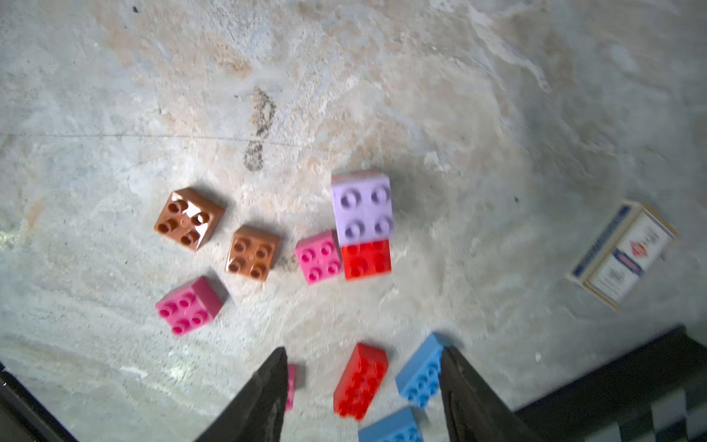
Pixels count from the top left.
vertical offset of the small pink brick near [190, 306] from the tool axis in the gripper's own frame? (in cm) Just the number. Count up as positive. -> -5.3
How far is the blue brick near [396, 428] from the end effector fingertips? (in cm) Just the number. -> 23.0
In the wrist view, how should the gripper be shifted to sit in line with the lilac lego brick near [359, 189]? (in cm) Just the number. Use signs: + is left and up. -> 0.2, 3.7
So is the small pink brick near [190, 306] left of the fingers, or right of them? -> left
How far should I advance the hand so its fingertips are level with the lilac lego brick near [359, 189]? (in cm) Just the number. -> 7.4
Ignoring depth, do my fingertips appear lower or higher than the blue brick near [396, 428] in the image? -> higher
